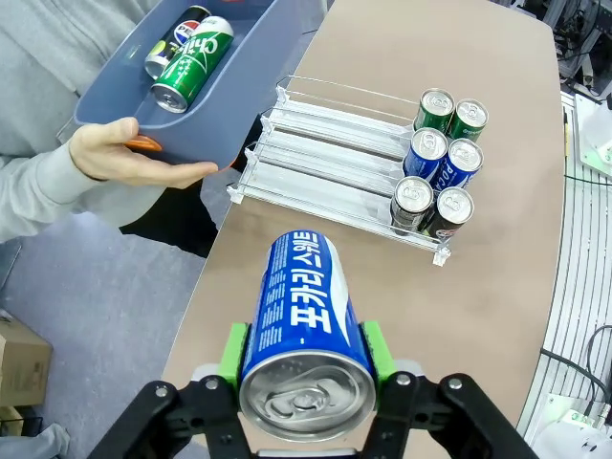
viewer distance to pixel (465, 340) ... 49cm
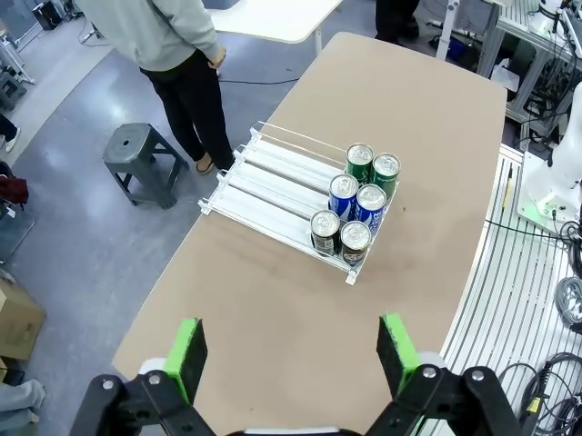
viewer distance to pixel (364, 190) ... 56cm
